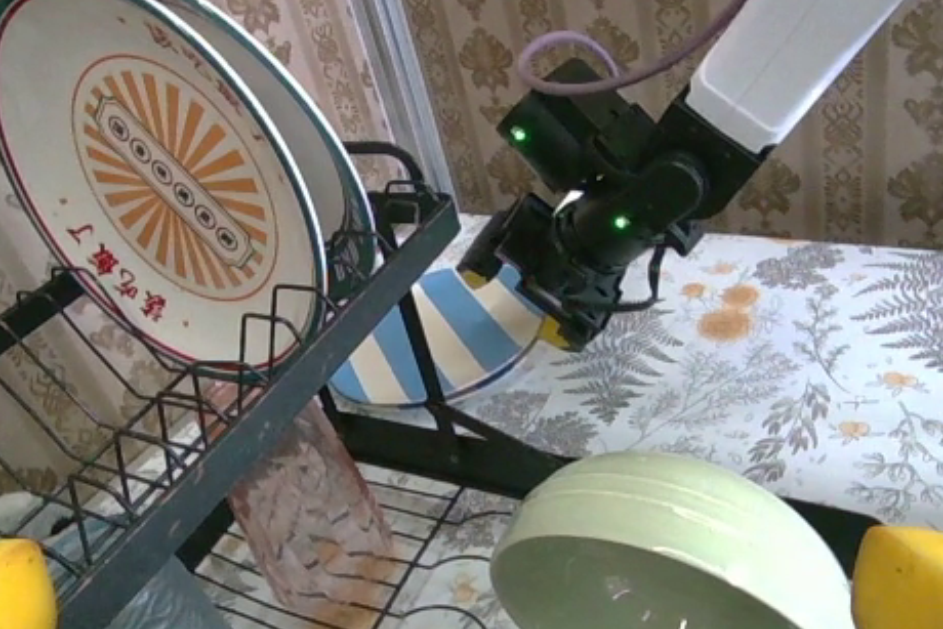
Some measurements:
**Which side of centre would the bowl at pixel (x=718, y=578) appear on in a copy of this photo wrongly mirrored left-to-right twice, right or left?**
Right.

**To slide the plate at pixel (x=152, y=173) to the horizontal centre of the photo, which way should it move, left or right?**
Right.

